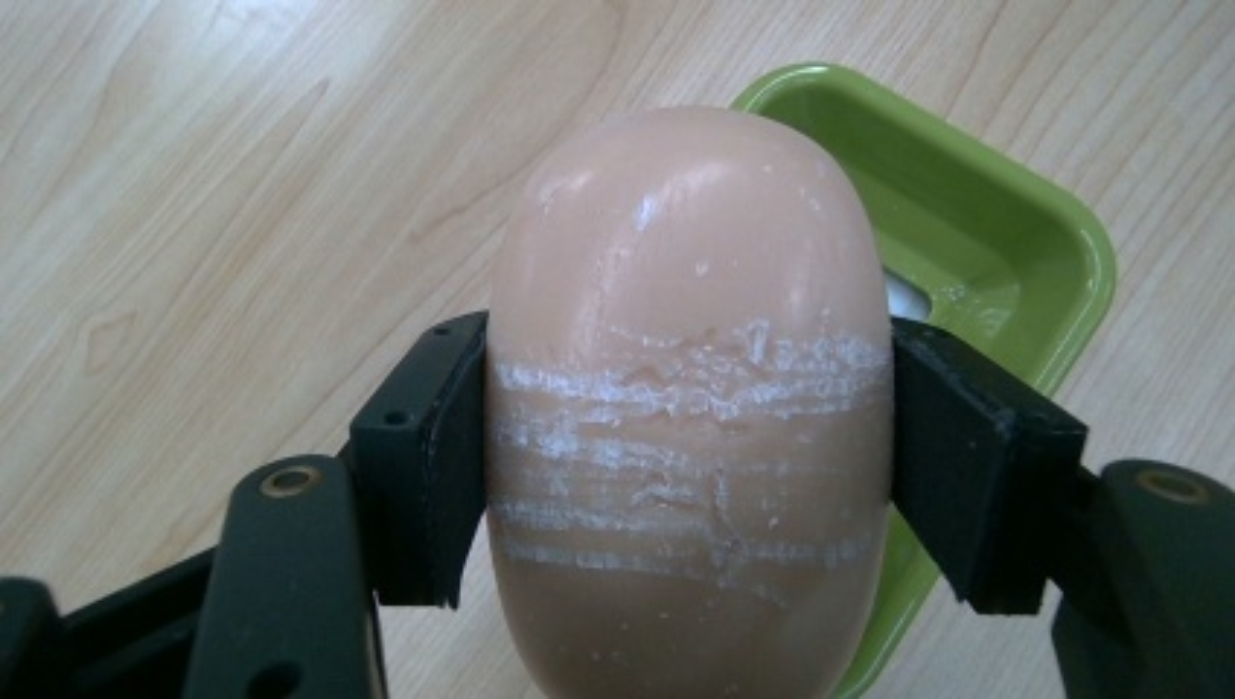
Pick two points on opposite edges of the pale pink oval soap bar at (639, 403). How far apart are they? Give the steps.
True span ≈ 5.1 cm
Endpoints: (487, 403), (889, 403)
Span in the image = 889 − 487 = 402 px
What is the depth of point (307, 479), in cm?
6.8
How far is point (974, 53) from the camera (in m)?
0.183
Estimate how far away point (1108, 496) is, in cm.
6.3
